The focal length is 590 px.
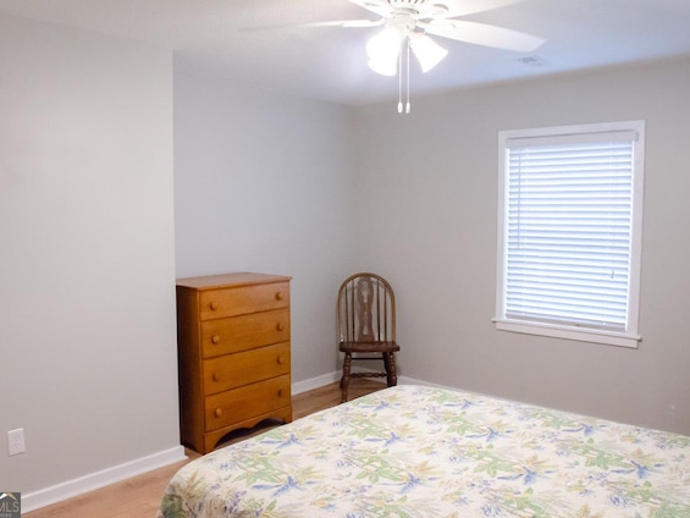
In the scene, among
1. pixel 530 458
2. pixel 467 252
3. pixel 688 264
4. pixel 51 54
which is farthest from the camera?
pixel 467 252

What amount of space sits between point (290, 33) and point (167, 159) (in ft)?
3.19

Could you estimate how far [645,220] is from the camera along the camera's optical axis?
11.8ft

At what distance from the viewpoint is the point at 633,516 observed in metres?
1.68

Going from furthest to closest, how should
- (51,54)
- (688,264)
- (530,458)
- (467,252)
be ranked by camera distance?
1. (467,252)
2. (688,264)
3. (51,54)
4. (530,458)

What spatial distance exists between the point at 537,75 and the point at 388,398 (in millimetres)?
2328

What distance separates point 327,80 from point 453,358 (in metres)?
2.24

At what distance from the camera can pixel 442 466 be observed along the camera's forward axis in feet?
6.65

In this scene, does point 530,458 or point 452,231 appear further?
point 452,231

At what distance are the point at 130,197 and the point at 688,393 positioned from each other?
3351mm

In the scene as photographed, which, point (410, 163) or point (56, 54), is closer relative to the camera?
point (56, 54)

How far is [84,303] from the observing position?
9.59 feet

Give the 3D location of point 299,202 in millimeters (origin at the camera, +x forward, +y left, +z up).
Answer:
(4577, 350, 439)

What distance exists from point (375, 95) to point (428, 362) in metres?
2.09

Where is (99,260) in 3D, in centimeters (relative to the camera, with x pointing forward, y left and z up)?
(296, 124, -1)

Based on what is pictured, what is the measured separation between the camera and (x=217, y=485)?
190 cm

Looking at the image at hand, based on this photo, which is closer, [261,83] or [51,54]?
[51,54]

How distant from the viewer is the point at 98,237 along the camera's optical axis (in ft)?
9.68

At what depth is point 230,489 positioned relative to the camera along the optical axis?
1.86m

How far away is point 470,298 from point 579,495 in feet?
8.58

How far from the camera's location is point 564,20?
2.65 metres

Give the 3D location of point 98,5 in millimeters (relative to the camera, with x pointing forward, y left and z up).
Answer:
(2486, 1042, 1070)

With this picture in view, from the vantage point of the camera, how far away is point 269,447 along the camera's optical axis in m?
2.17
